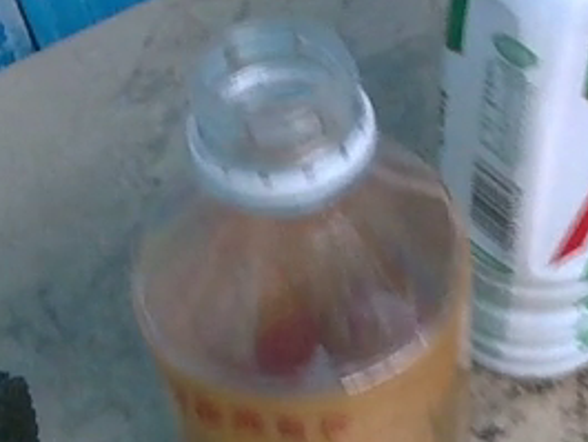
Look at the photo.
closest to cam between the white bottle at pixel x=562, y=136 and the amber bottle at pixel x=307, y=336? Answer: Looks like the amber bottle.
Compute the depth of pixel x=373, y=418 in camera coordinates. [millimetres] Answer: About 156 millimetres.
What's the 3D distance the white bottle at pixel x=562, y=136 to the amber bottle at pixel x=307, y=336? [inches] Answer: Around 3.7 inches, point to point.
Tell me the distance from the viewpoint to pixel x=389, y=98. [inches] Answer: Its depth is about 15.8 inches.
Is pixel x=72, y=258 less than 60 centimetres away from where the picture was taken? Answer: yes
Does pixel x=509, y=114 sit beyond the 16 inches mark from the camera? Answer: no
